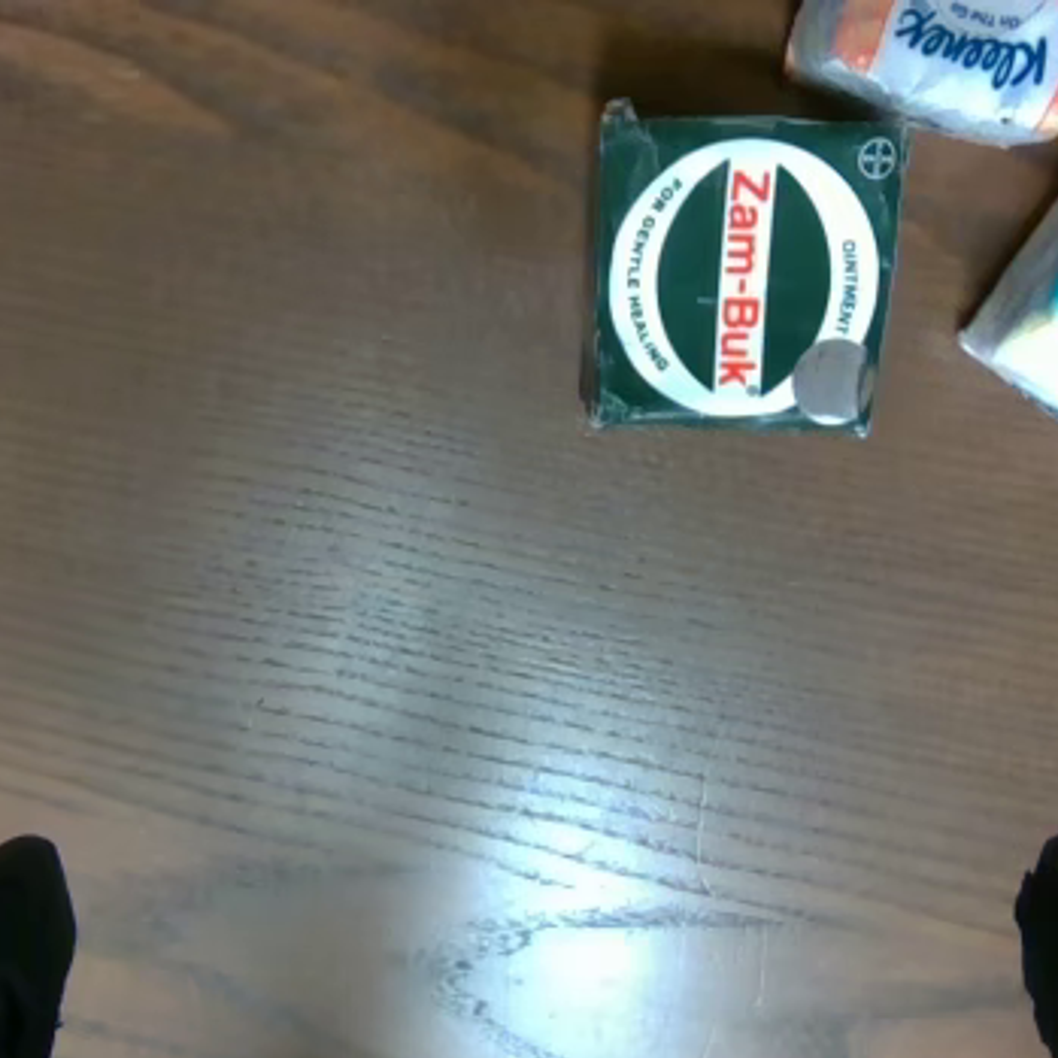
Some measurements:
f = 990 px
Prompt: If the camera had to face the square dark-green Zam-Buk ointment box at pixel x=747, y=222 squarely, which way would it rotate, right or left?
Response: right

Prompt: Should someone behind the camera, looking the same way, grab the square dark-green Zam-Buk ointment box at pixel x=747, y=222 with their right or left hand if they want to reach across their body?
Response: left

